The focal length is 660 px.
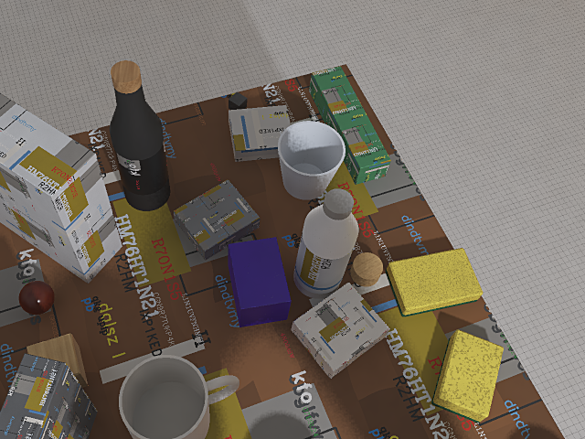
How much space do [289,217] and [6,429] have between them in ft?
1.449

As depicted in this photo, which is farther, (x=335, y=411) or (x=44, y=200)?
(x=335, y=411)

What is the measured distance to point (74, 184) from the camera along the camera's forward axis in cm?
64.6

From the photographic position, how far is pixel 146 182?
0.796m

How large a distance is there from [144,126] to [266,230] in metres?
0.220

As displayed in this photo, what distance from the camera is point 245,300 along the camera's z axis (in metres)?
0.741

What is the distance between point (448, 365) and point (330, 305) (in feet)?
0.488

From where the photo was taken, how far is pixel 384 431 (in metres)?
0.740

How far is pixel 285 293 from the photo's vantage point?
750 mm

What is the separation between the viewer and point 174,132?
92.1cm

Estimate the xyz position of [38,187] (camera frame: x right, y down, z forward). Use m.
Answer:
(-0.245, -0.031, 0.625)

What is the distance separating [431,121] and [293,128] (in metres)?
1.197

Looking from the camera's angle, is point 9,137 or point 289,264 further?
point 289,264

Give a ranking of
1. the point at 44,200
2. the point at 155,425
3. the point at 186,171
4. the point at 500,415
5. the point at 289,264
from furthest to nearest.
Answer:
1. the point at 186,171
2. the point at 289,264
3. the point at 500,415
4. the point at 155,425
5. the point at 44,200

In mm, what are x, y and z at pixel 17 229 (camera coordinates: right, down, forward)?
(-339, 12, 796)

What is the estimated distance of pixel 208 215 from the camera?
2.716 ft

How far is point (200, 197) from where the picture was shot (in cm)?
84.0
